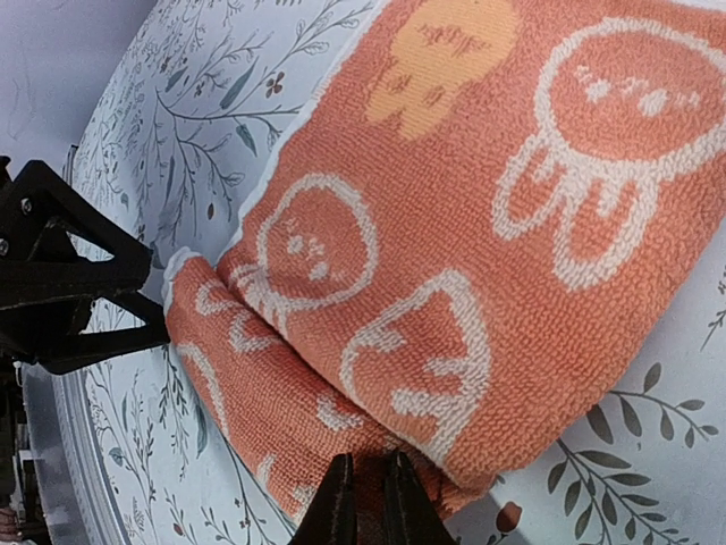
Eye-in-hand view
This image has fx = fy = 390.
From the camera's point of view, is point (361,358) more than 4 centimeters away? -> Yes.
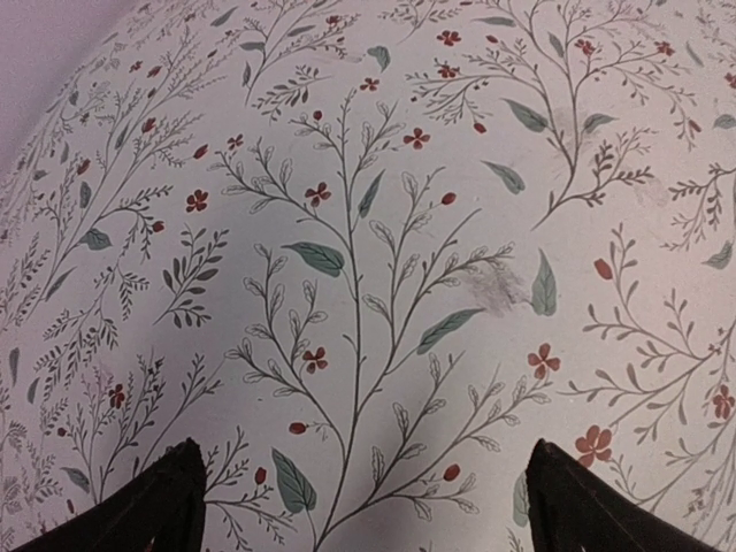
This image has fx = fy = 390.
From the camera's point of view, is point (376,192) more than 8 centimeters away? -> Yes.
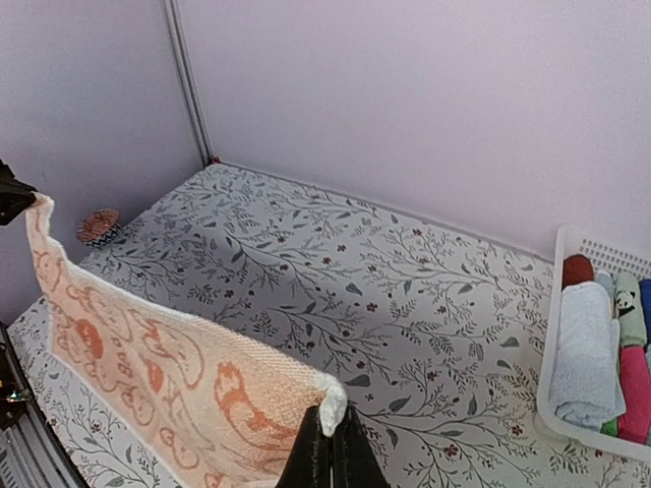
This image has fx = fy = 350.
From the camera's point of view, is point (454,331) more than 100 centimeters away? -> No.
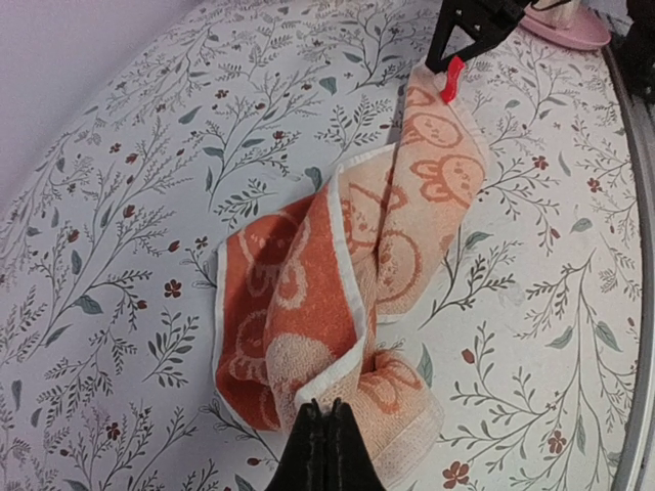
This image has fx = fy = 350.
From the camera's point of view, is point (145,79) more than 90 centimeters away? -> No.
